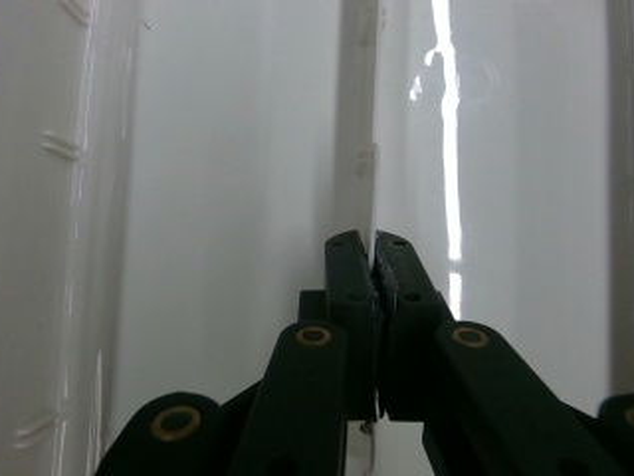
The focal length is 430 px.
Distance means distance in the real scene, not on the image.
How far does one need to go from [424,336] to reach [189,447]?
0.045 m

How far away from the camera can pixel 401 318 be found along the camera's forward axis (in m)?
0.079

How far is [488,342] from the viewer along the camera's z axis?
7.1 centimetres

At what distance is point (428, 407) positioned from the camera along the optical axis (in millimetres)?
78

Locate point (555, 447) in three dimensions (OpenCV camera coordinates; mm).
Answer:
(28, 24, 49)

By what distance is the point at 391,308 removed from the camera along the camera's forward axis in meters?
0.084

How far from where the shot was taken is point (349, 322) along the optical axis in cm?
8.1

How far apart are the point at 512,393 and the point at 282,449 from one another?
1.26 inches

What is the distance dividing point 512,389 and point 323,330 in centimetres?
3.1

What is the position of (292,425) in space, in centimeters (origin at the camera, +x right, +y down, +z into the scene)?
(-0.3, 2.3, 5.4)

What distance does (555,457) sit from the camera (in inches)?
1.86

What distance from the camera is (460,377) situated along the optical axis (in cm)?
6.3

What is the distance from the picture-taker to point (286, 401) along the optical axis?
58 millimetres

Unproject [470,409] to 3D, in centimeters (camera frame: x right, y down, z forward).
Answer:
(2.1, 2.4, 5.9)

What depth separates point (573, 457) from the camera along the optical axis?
0.047 meters
